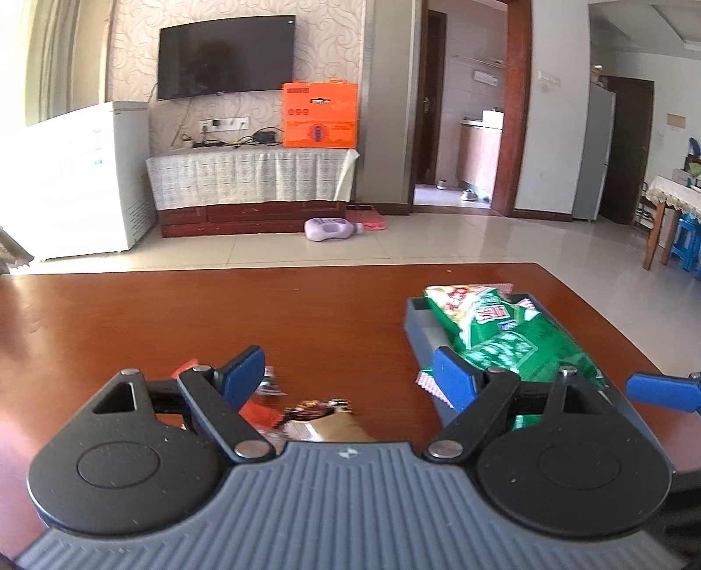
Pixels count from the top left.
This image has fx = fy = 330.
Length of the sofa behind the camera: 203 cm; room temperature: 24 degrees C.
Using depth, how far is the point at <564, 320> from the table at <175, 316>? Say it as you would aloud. fifty-four centimetres
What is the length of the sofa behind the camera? The sofa behind the camera is 203 cm long.
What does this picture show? A black and grey gripper with blue parts is in front of a brown table holding snack packets and a grey tray, with a living room behind it.
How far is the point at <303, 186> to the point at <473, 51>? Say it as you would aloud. two hundred ninety-seven centimetres
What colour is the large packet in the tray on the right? Mostly green
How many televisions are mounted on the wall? There is one television on the wall.
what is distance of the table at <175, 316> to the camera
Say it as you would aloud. thirty-eight centimetres
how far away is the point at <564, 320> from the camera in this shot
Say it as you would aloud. forty centimetres
